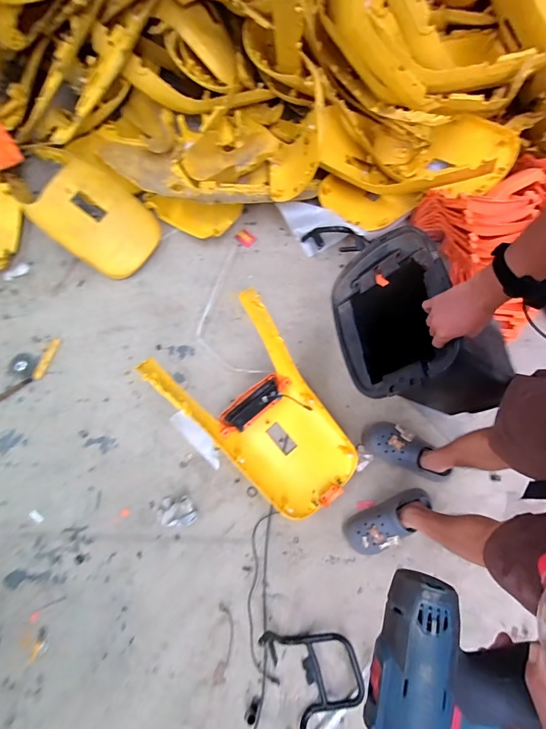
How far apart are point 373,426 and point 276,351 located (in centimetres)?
38.2

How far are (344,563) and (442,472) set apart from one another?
0.385m

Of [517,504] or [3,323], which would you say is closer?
[517,504]

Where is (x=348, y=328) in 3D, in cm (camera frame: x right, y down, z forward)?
(16.1, -7.7, 75.5)

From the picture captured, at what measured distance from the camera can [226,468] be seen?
1094mm

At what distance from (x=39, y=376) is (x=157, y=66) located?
1.259m

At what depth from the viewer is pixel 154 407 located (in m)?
1.155

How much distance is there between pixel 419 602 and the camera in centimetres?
26.3

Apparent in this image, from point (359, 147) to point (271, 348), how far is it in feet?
2.782

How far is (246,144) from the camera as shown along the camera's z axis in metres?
1.277

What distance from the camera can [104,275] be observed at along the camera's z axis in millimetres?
1239

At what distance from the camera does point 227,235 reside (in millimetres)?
1283

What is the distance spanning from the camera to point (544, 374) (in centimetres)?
65.9

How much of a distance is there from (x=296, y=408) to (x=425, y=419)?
1.315 ft

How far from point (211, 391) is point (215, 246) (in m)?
0.522

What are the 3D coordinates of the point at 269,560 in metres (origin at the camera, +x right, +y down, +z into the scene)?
(-0.009, 0.569, 1.032)

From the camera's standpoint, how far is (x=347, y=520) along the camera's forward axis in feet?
3.430

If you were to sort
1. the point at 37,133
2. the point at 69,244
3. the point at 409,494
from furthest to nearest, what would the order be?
1. the point at 37,133
2. the point at 69,244
3. the point at 409,494

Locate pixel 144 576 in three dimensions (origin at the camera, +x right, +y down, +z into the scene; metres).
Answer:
(-0.368, 0.608, 1.020)

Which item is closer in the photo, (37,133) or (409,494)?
(409,494)

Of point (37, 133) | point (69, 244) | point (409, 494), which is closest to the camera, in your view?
point (409, 494)

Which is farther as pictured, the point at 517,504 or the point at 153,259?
the point at 153,259

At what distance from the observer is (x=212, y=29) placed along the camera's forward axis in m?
1.255
